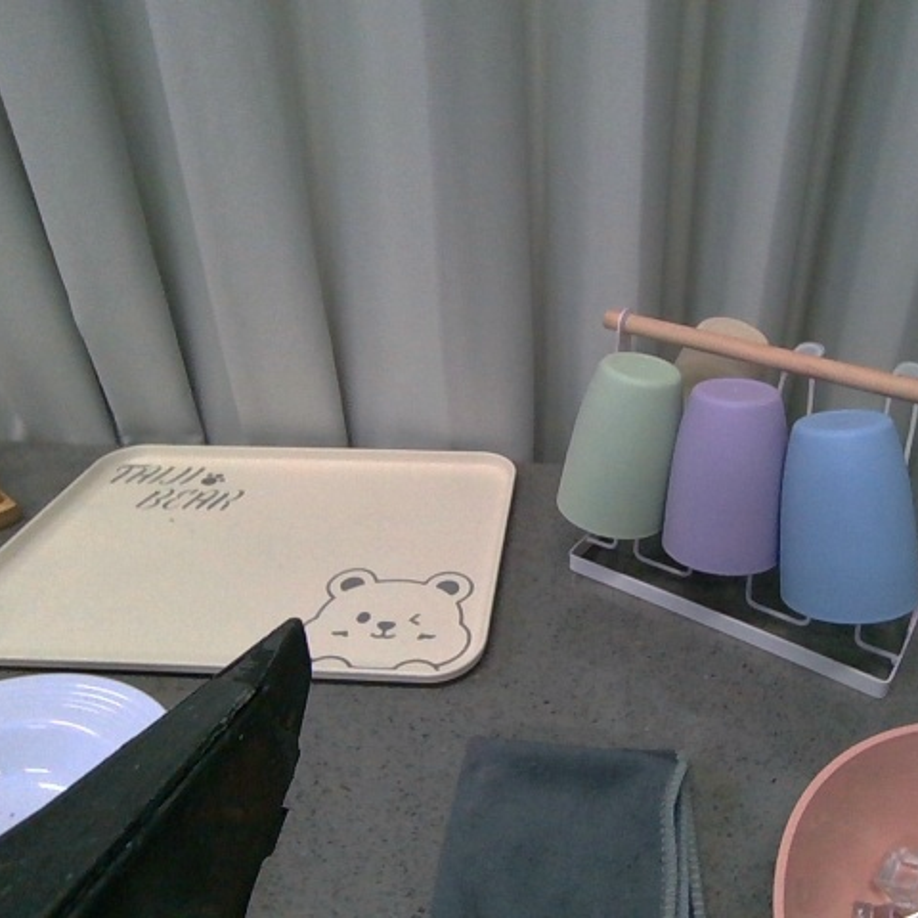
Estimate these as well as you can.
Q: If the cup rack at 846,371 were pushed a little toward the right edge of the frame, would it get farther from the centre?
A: Yes
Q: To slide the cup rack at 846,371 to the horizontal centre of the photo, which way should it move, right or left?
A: Left
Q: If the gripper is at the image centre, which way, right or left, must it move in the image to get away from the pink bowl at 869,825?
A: Left
